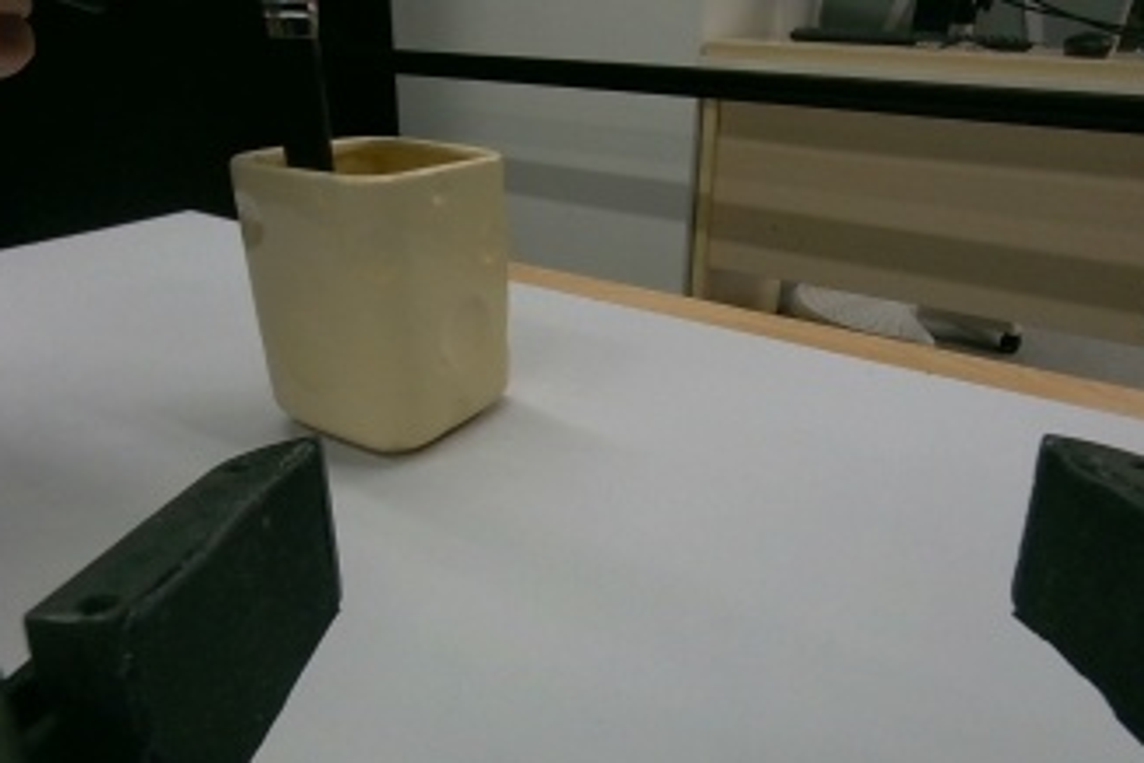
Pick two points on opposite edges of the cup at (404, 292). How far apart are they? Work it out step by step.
True span ≈ 9.7 cm
Opposite edges: (254, 303), (505, 286)
Span in the image = √((505 − 254)² + (303 − 286)²) = 252 px
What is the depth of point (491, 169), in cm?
29.1
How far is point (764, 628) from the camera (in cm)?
22.3
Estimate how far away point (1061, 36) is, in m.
1.702
